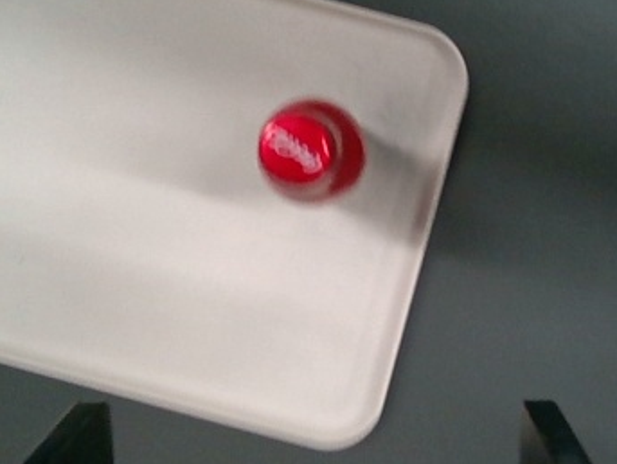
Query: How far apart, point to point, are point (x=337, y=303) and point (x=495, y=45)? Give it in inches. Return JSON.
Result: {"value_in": 7.5}
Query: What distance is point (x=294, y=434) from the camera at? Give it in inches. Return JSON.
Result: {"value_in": 17.7}
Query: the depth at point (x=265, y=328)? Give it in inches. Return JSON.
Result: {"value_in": 17.5}
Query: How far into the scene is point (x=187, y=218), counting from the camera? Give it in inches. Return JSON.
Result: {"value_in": 17.4}
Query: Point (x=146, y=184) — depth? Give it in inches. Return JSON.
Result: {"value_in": 17.3}
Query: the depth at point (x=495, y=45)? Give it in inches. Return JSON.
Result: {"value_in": 16.5}
